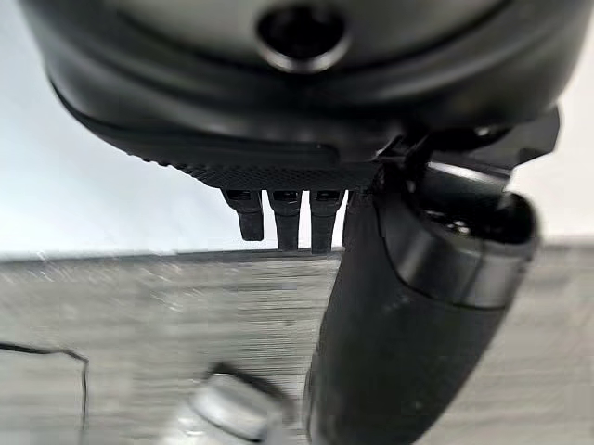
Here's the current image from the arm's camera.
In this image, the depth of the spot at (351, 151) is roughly 5.8 centimeters.
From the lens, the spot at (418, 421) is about 7.7 centimeters away.
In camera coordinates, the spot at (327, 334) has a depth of 8.1 centimeters.
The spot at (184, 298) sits 56.7 centimeters from the camera.
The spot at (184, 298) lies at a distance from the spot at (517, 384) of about 71.8 centimeters.
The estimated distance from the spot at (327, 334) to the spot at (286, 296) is 50.4 centimeters.
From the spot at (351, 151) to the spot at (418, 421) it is 7.3 centimeters.
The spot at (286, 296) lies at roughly 57.2 centimeters from the camera.
